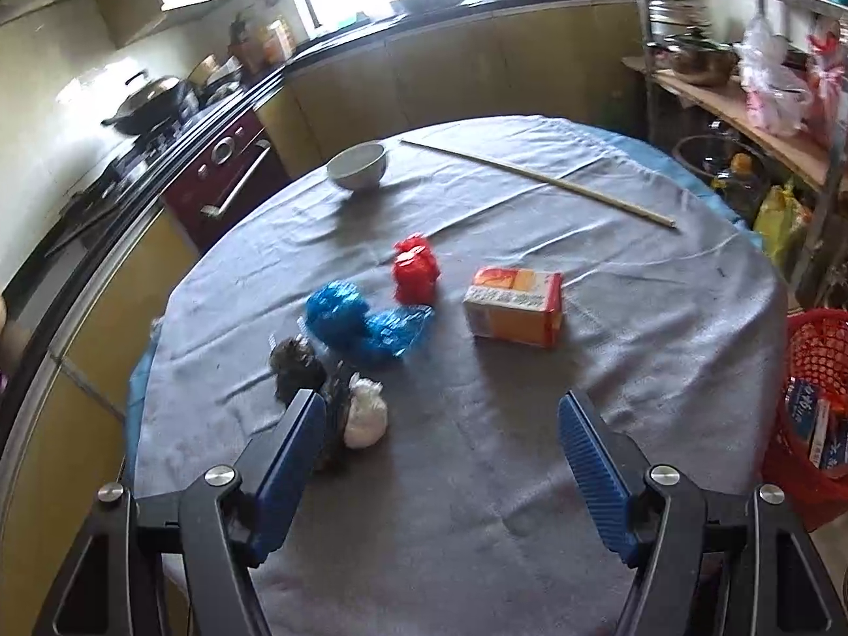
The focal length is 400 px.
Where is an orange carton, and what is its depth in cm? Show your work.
Location: (514, 305)
Endpoints: (464, 296), (562, 312)
Apparent span = sqrt((562 - 464)^2 + (312 - 296)^2) = 99 px
True span ≈ 8.9 cm
Distance from the camera = focal length * true span / apparent span = 400 * 8.9 / 99 = 36.0 cm
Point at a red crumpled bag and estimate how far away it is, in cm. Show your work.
Location: (414, 269)
Endpoints: (391, 270), (439, 270)
Apparent span = 439 - 391 = 48 px
True span ≈ 5.4 cm
Distance from the camera = focal length * true span / apparent span = 400 * 5.4 / 48 = 45.0 cm
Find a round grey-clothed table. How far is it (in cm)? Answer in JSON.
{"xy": [504, 495], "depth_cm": 27.3}
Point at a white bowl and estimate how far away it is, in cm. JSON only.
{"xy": [358, 165], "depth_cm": 67.2}
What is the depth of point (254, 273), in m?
0.59
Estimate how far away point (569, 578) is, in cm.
21.4
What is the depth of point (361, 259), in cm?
53.1
